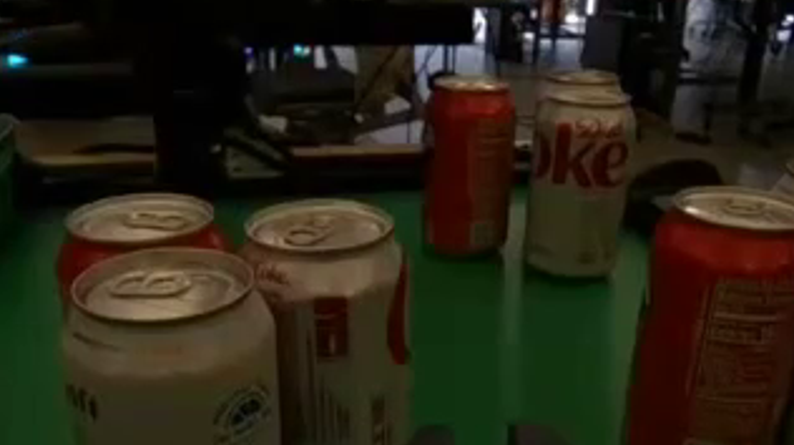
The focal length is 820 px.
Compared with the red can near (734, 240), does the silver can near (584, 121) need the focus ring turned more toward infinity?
Yes.
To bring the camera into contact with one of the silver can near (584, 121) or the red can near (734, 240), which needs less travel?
The red can.
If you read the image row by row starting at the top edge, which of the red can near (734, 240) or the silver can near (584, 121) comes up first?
The silver can.
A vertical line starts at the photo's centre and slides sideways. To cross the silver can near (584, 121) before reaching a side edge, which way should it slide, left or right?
Right.
